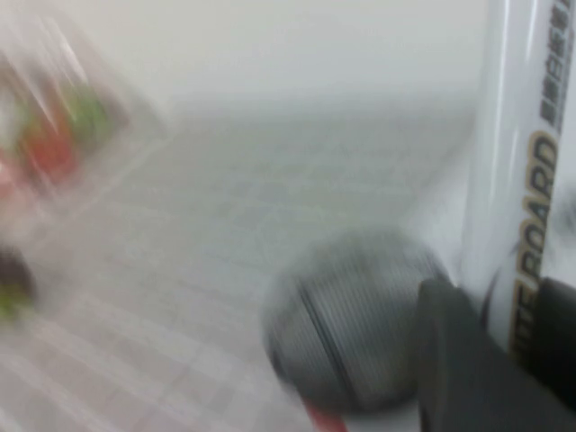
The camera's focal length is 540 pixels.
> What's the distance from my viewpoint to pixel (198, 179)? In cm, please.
The camera is 71.5 cm from pixel (198, 179).
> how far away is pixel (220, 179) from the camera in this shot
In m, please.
About 0.689 m.
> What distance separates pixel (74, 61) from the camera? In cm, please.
It's about 95.2 cm away.
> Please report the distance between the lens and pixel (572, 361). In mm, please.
91 mm from the camera.
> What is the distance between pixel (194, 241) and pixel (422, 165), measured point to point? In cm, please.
~25.1 cm
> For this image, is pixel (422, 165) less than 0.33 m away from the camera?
no
